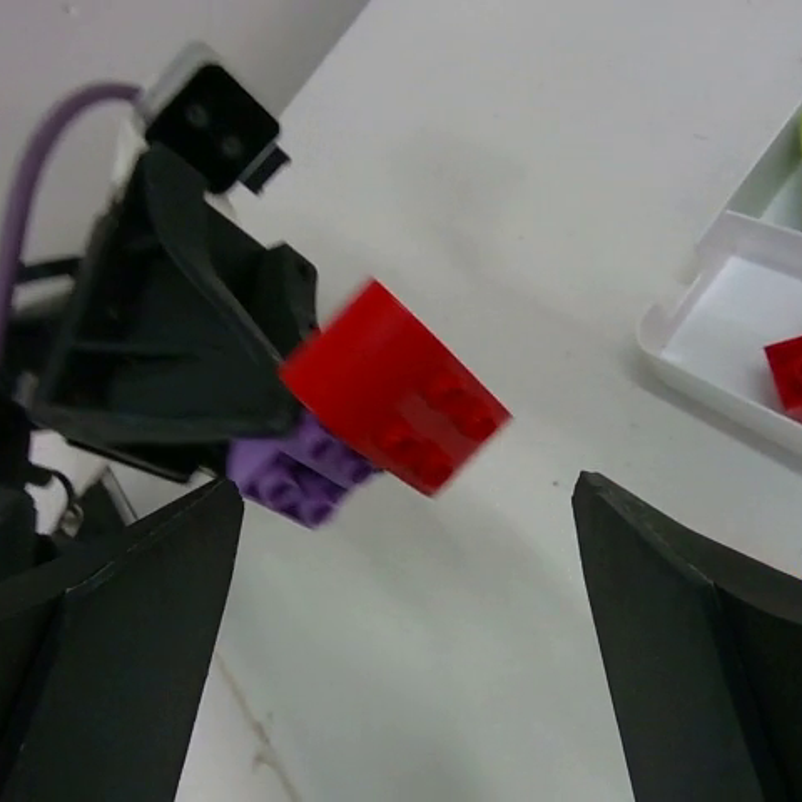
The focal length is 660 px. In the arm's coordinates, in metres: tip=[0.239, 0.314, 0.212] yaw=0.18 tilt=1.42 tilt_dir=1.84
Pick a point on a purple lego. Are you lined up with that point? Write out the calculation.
Purple lego: pixel (298, 475)
Where the gripper would land if lowered straight down: (636, 633)
Offset right in the image ≈ -0.038 m
Offset up in the image ≈ 0.014 m
Image right, in the arm's axes = (cos(yaw), sin(yaw)) = (cos(0.18), sin(0.18)) = (0.984, 0.179)
Image up, in the arm's axes = (-sin(yaw), cos(yaw)) = (-0.179, 0.984)
Move = offset right × image right + offset up × image up = -0.038 × (0.984, 0.179) + 0.014 × (-0.179, 0.984) = (-0.040, 0.007) m
Target = tip + move = (0.239, 0.314) + (-0.040, 0.007) = (0.199, 0.321) m
Length of the move = √((-0.040)² + 0.007²) = 0.041 m
Lined up (within 0.02 m)? 0.041 ≥ 0.02, so no
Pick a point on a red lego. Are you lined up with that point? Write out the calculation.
Red lego: pixel (376, 376)
Where the gripper would land if lowered straight down: (636, 633)
Offset right in the image ≈ 0.000 m
Offset up in the image ≈ 0.022 m
Image right, in the arm's axes = (cos(yaw), sin(yaw)) = (cos(0.18), sin(0.18)) = (0.984, 0.179)
Image up, in the arm's axes = (-sin(yaw), cos(yaw)) = (-0.179, 0.984)
Move = offset right × image right + offset up × image up = 0.000 × (0.984, 0.179) + 0.022 × (-0.179, 0.984) = (-0.004, 0.022) m
Target = tip + move = (0.239, 0.314) + (-0.004, 0.022) = (0.235, 0.336) m
Length of the move = √((-0.004)² + 0.022²) = 0.022 m
Lined up (within 0.02 m)? 0.022 ≥ 0.02, so no
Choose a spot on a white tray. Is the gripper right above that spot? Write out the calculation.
White tray: pixel (772, 283)
Where the gripper would land if lowered straight down: (636, 633)
Offset right in the image ≈ 0.093 m
Offset up in the image ≈ 0.151 m
Image right, in the arm's axes = (cos(yaw), sin(yaw)) = (cos(0.18), sin(0.18)) = (0.984, 0.179)
Image up, in the arm's axes = (-sin(yaw), cos(yaw)) = (-0.179, 0.984)
Move = offset right × image right + offset up × image up = 0.093 × (0.984, 0.179) + 0.151 × (-0.179, 0.984) = (0.064, 0.165) m
Target = tip + move = (0.239, 0.314) + (0.064, 0.165) = (0.303, 0.479) m
Length of the move = √(0.064² + 0.165²) = 0.177 m
Lined up (within 0.02 m)? 0.177 ≥ 0.02, so no
